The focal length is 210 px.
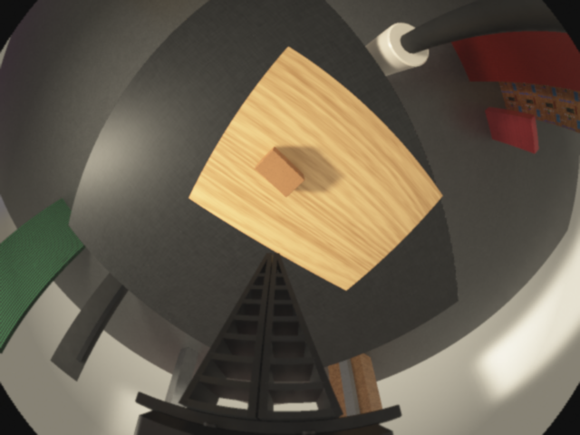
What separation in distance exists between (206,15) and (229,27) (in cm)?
5.9

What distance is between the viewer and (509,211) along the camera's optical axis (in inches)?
49.35

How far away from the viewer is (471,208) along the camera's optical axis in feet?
4.072

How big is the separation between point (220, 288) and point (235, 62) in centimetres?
51.6

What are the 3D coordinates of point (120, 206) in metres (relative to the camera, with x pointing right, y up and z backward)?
(-0.417, 0.028, -0.393)

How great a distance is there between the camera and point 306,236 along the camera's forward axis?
16.97 inches

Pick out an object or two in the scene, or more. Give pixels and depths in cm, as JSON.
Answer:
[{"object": "box", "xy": [280, 172], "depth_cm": 32.9}]

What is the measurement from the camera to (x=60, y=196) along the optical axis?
1.133 meters

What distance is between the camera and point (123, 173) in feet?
1.167

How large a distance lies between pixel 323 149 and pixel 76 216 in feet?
2.431

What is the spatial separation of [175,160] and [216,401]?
1.295 ft

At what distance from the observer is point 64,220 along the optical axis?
110.9 centimetres

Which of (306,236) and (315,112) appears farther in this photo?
(306,236)

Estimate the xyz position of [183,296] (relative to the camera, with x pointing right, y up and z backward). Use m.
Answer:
(-0.318, -0.237, -0.532)

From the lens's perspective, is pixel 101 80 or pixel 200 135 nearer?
pixel 200 135

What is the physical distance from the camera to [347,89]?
0.298 metres

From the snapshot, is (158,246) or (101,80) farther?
(101,80)

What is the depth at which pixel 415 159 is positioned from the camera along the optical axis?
1.156ft
